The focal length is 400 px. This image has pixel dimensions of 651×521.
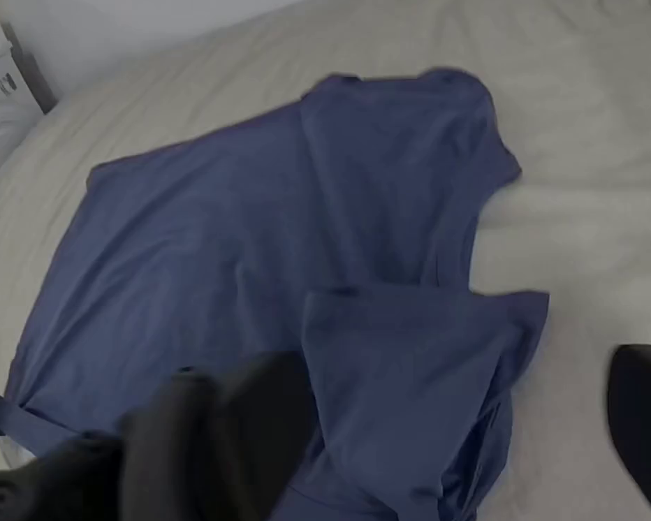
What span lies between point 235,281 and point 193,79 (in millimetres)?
583

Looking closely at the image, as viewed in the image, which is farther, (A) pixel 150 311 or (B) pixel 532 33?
(B) pixel 532 33

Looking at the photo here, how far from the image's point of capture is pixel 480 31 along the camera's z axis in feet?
1.560

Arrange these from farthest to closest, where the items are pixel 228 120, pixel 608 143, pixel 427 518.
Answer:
1. pixel 228 120
2. pixel 608 143
3. pixel 427 518

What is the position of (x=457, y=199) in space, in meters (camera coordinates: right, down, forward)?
(0.106, -0.049, 0.306)

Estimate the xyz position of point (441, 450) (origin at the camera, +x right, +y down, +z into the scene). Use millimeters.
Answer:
(50, 97, 182)

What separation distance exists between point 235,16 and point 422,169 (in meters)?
1.093

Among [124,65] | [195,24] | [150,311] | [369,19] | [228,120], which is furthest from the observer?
[124,65]

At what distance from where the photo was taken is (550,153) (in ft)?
0.987

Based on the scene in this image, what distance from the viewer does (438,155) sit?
1.119ft

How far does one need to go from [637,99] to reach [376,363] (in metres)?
0.358

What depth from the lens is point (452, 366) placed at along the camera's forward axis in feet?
0.670

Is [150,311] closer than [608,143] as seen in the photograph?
No

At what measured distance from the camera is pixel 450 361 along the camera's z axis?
20.7 cm

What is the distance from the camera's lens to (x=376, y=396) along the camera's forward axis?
21.3cm

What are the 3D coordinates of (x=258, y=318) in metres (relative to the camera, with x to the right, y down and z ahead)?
(-0.056, 0.047, 0.325)

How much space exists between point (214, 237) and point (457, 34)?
1.428 feet

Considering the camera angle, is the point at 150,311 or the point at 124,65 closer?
the point at 150,311

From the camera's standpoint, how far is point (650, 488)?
5.8 cm

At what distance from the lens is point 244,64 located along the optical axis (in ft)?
2.296

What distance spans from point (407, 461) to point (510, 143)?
287 mm

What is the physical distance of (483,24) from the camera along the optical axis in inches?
19.03

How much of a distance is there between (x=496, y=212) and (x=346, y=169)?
14.6cm
